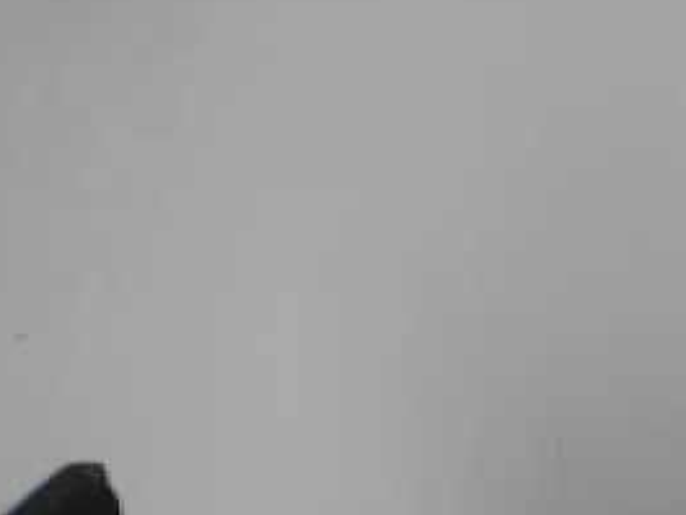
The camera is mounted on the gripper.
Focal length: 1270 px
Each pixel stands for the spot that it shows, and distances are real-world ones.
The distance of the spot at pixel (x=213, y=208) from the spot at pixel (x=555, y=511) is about 6 in.
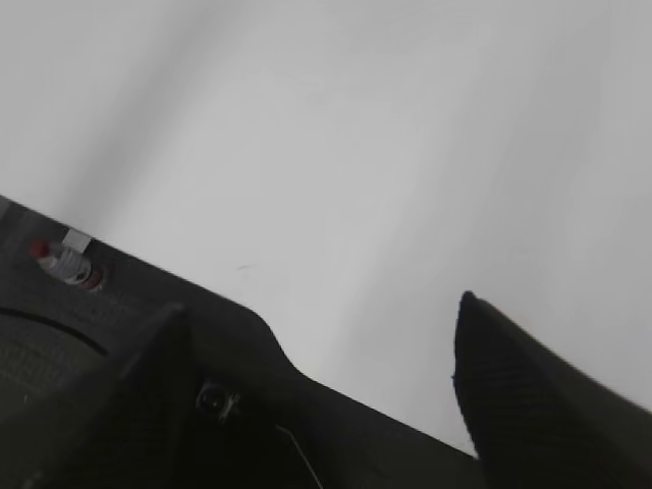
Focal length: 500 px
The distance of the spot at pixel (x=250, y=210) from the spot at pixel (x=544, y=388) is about 13 in.
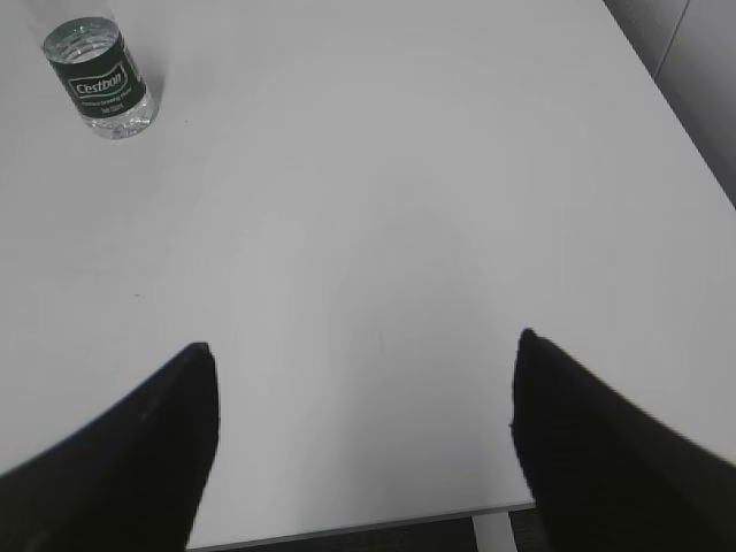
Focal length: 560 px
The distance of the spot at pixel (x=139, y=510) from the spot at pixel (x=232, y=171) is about 16 in.
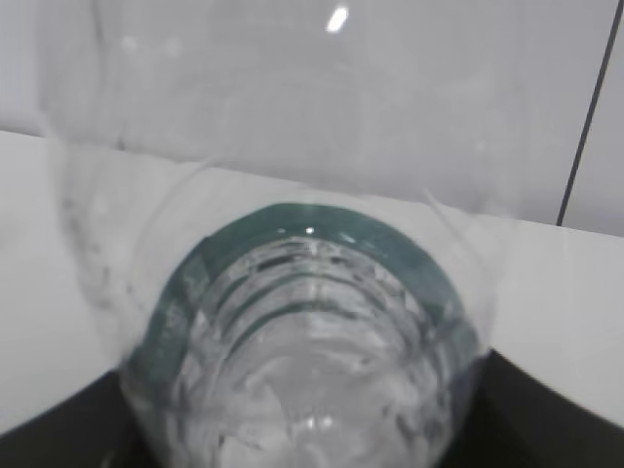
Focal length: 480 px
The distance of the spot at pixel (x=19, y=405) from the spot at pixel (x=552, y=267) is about 13 in.
